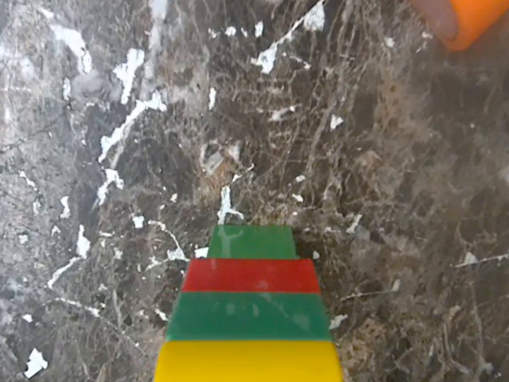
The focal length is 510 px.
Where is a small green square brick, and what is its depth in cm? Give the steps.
Position in the image: (237, 241)
Endpoints: (210, 242), (294, 242)
Size in the image = 294 - 210 = 84 px
True size ≈ 3.1 cm
Depth = focal length × true size / size in the image = 510 × 3.1 / 84 = 18.8 cm
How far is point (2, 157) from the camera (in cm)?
20.4
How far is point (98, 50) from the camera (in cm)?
19.2
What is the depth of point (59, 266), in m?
0.215
